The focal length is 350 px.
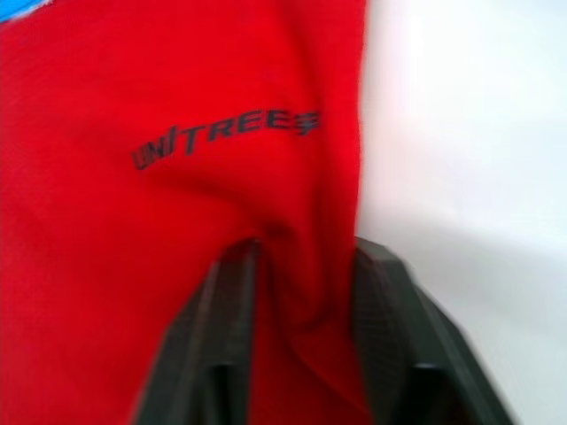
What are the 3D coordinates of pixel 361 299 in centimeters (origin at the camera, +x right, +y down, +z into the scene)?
(1.7, 2.0, 7.5)

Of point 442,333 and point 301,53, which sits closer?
point 442,333

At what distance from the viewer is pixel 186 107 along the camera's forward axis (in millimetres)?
100

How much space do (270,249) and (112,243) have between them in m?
0.049

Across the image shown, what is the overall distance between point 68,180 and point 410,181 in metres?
0.104

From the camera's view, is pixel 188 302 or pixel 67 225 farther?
pixel 67 225

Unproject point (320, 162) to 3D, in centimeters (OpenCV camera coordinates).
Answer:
(0.9, -1.2, 9.0)

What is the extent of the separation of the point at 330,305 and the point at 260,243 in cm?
2.3

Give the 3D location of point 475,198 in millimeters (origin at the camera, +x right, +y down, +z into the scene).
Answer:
(53, -3, 95)

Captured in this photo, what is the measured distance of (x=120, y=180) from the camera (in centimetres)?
10.5

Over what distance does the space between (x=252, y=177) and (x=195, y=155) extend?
0.059 feet

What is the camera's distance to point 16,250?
4.15 inches

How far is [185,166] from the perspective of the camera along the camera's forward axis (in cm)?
9.7

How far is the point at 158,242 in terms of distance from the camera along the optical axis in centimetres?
10.2

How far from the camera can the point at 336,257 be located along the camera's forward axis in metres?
0.083

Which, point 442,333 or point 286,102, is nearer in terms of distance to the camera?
point 442,333

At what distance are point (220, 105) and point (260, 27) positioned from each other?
27 millimetres

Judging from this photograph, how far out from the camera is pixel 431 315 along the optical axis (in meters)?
0.065

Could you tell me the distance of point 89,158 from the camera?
10.8 centimetres

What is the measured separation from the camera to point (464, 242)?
3.72 inches

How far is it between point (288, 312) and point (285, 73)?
0.214ft
